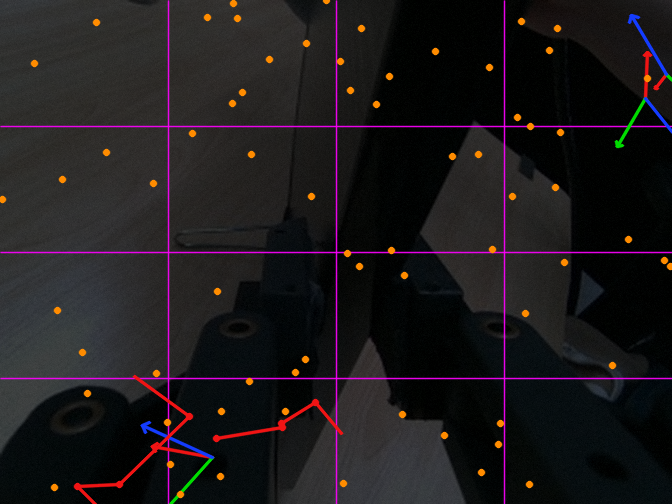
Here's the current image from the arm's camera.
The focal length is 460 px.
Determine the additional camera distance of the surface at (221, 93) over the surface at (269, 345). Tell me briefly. 0.316 m more distance.
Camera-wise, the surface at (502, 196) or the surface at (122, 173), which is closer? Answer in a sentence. The surface at (122, 173) sits closer.
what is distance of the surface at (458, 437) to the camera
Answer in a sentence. That's 0.075 m.
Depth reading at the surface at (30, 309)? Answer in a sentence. The surface at (30, 309) sits about 0.215 m away.
